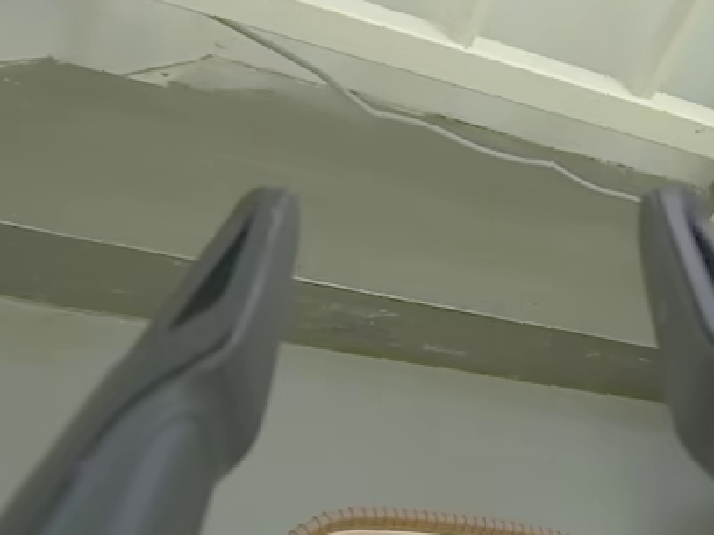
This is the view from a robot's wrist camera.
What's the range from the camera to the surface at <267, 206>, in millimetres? 98 millimetres.
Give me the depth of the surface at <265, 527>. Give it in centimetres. 63.7 centimetres.
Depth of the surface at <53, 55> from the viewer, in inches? 33.5 inches.
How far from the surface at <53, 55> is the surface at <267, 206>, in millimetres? 831 millimetres.
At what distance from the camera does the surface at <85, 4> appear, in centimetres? 83.3 centimetres.
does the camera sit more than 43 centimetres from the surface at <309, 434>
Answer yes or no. Yes.
